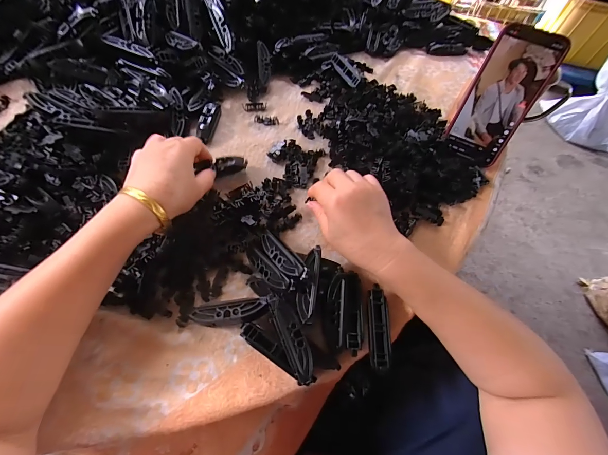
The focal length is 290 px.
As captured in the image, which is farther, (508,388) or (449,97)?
(449,97)

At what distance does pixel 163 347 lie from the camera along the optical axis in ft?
0.894

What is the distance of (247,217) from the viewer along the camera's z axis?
0.334 m

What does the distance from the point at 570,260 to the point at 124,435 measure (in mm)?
1294

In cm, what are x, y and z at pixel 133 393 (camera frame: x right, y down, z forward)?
(-15.0, 14.7, 25.7)

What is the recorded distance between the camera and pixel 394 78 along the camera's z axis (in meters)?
0.474

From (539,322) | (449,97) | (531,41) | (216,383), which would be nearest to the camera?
(216,383)

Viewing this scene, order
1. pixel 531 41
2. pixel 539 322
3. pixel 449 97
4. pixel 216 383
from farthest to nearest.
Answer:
pixel 539 322 → pixel 449 97 → pixel 531 41 → pixel 216 383

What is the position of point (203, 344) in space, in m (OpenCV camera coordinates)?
(-0.096, 0.112, 0.278)

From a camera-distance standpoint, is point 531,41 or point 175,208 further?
point 531,41

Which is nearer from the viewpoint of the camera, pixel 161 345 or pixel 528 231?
pixel 161 345

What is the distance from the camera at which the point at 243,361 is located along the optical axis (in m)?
0.278

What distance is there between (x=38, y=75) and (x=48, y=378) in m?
0.394

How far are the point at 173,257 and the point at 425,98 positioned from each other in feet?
1.417

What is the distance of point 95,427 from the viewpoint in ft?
0.802

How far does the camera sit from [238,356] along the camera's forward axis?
0.918 feet

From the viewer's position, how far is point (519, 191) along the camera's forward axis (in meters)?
1.092

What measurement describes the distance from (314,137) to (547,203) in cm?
110.6

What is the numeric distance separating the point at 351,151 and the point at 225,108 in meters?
0.194

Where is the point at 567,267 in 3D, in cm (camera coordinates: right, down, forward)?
(89.4, 13.7, 98.8)

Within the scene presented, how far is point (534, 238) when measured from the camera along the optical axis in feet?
3.407

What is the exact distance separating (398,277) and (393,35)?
0.435 meters

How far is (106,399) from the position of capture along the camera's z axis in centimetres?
25.3
